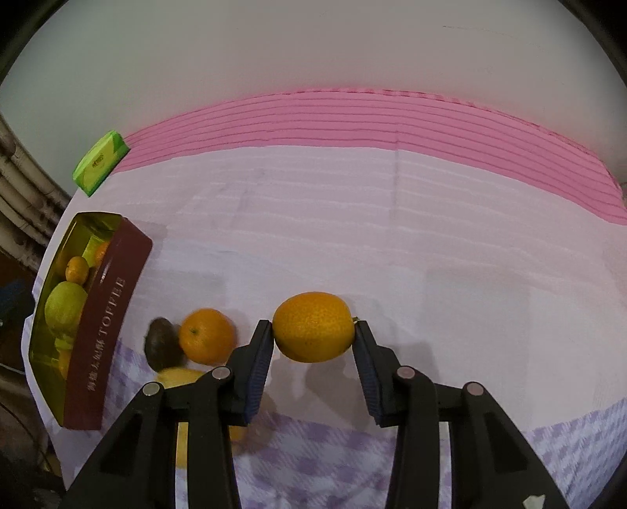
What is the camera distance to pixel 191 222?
219 millimetres

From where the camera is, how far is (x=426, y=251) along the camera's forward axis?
0.545 ft

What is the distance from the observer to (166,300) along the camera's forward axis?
18.5 centimetres

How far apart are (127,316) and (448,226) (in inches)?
12.04

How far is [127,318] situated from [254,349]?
0.184 metres

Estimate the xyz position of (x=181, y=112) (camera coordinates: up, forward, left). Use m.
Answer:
(0.305, 0.356, 0.256)

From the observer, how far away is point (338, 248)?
0.588ft

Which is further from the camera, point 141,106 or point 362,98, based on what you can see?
point 141,106

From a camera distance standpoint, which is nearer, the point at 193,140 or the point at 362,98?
the point at 362,98

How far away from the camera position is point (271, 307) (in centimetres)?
16.7

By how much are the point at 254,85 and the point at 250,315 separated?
357 mm

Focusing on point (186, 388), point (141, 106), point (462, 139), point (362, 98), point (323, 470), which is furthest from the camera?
point (141, 106)

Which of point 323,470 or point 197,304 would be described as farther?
point 197,304

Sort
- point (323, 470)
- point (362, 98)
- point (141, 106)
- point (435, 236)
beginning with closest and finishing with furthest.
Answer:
1. point (323, 470)
2. point (435, 236)
3. point (362, 98)
4. point (141, 106)

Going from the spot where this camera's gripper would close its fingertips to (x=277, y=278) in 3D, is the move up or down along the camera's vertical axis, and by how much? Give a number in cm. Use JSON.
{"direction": "up", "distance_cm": 2.8}

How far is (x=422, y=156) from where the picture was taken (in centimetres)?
20.9

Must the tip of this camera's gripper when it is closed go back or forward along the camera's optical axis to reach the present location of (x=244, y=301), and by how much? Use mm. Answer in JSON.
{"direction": "forward", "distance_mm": 44}

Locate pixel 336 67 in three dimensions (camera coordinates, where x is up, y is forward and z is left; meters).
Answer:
(0.284, 0.257, -0.036)

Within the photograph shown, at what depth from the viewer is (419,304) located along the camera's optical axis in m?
0.151

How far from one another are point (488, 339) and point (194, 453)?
17.7cm

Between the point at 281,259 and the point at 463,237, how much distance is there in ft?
0.483

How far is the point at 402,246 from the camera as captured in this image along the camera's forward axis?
0.171 m

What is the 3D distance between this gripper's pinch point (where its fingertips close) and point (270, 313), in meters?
0.047

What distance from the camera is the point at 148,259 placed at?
8.27 inches

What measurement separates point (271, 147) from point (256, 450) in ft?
0.940

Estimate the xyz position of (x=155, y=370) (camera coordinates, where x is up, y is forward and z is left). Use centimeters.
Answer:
(-7.5, 13.8, 11.3)

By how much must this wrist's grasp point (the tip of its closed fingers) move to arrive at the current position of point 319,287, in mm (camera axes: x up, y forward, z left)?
(22, 39, -5)
